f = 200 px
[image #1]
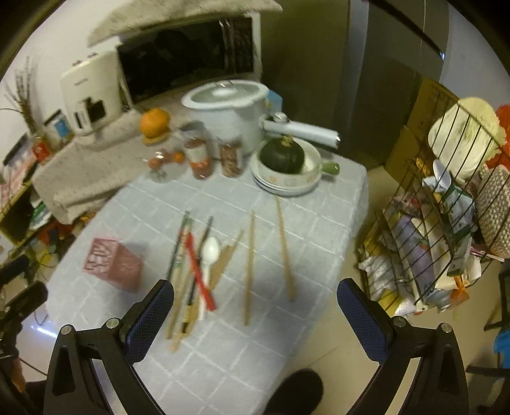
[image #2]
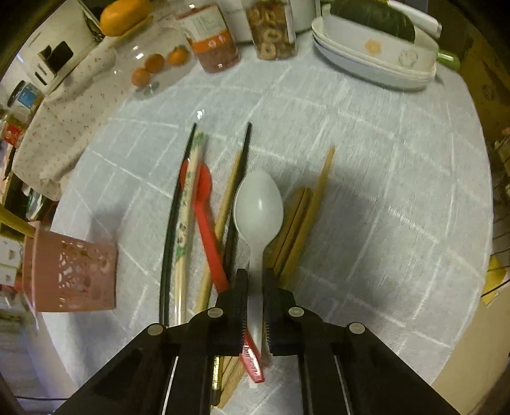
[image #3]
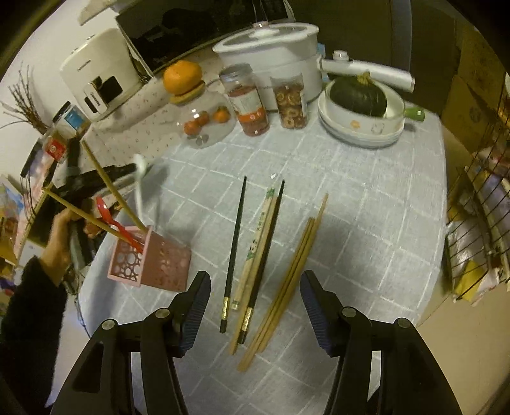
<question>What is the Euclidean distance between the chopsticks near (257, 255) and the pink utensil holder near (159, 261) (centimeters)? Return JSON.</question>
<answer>{"answer_cm": 13.2}</answer>
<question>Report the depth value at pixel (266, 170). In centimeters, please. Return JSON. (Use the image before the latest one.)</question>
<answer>{"answer_cm": 15.3}</answer>
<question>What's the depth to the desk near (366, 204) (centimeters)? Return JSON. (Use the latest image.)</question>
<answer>{"answer_cm": 25.4}</answer>
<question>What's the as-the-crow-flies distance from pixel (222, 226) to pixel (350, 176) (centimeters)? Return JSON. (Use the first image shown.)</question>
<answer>{"answer_cm": 36.4}</answer>
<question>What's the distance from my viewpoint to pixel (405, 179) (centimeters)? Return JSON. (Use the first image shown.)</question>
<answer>{"answer_cm": 78.3}</answer>
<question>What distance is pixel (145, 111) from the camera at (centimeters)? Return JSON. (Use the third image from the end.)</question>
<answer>{"answer_cm": 52.2}</answer>
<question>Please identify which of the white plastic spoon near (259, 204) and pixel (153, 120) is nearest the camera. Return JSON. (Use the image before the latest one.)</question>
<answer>{"answer": "white plastic spoon near (259, 204)"}</answer>
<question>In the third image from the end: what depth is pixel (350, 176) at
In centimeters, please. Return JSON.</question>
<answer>{"answer_cm": 48.6}</answer>
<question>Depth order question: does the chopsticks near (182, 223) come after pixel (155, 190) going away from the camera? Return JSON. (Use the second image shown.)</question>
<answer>{"answer": false}</answer>
